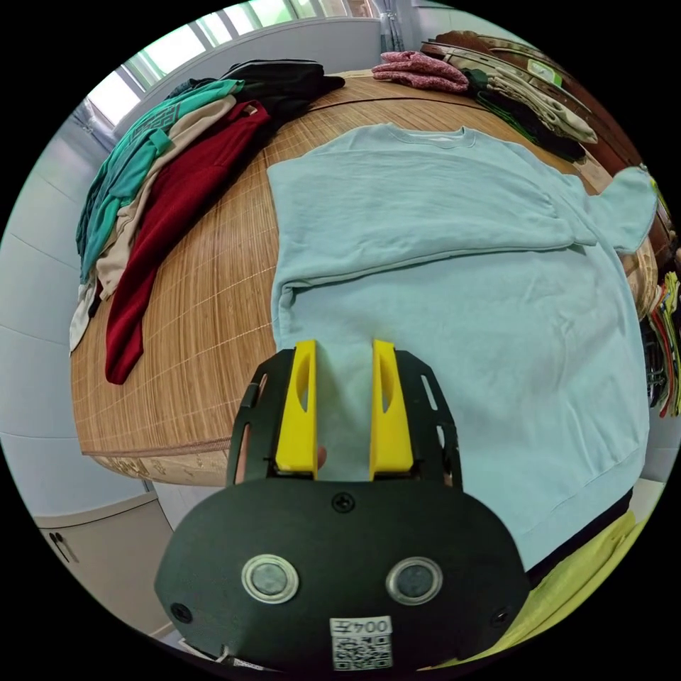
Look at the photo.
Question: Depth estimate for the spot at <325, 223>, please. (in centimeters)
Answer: 25.0

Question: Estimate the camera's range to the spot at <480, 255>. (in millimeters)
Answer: 214

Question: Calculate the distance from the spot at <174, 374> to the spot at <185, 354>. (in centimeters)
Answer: 4.3

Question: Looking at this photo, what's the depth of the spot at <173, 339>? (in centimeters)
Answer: 27.4

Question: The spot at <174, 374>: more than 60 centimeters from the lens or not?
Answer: no

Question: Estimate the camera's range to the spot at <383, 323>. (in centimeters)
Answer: 21.6

